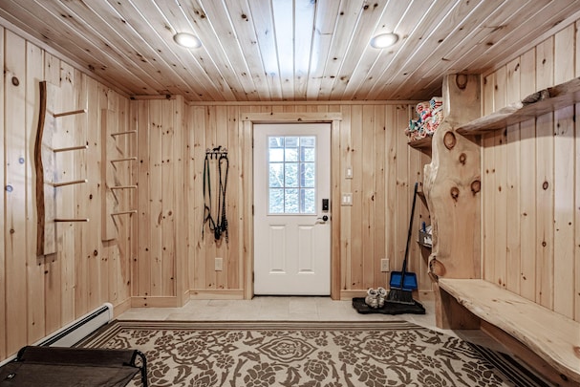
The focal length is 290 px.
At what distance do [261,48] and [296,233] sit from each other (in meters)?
1.90

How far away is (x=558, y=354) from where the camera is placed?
4.19 feet

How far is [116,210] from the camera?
272 centimetres

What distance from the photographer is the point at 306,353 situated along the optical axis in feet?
6.84

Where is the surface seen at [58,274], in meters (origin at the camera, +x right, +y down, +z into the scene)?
(-1.70, 0.60, 2.11)

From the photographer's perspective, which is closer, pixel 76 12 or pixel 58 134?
pixel 76 12

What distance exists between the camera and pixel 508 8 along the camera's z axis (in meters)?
1.55

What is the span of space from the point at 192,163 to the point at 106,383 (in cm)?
214

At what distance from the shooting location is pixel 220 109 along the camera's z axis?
124 inches

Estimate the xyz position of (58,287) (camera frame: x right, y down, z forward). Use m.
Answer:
(-1.70, 0.69, 2.11)

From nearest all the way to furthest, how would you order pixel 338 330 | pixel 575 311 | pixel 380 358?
1. pixel 575 311
2. pixel 380 358
3. pixel 338 330

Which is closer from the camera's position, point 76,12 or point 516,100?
point 76,12

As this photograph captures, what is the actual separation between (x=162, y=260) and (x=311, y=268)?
159cm

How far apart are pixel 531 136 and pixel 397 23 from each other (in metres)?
1.16

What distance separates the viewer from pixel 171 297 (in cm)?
297

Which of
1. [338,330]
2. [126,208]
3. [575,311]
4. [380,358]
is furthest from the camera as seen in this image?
[126,208]

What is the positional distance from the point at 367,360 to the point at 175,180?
238 centimetres

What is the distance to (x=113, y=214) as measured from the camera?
8.67 ft

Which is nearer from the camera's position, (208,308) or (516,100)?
(516,100)

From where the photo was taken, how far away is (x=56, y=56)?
207 cm

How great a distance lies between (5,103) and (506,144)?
131 inches

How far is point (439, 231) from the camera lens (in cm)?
238

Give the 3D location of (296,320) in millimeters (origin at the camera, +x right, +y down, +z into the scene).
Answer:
(62, 1167, 2615)
